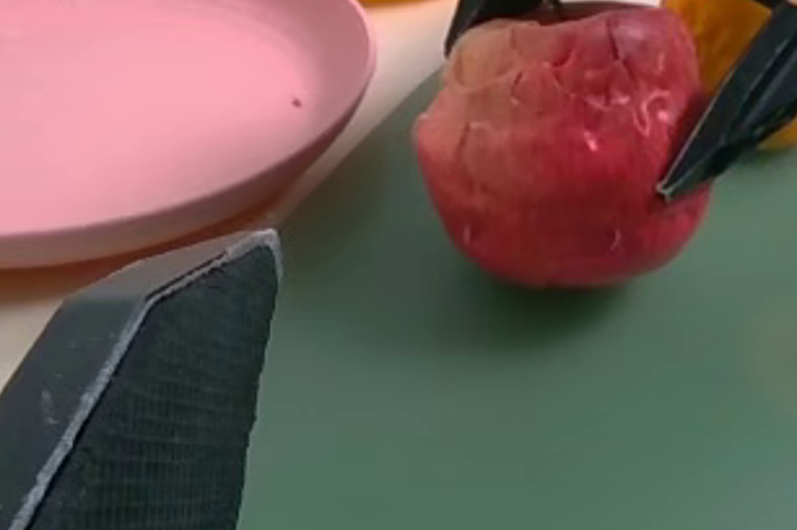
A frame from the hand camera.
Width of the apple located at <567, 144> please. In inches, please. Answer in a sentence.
To fit around the apple located at <567, 144>, the fingers should spread 2.6in.
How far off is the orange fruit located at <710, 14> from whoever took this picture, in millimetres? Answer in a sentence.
From the viewpoint of this photo, the orange fruit located at <710, 14> is 315mm away.
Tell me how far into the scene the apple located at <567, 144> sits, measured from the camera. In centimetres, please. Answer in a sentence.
In camera coordinates, the apple located at <567, 144> has a depth of 22.8cm.
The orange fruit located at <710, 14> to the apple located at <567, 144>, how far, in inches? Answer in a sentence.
The 3D distance between the orange fruit located at <710, 14> and the apple located at <567, 144> comes to 4.2in.
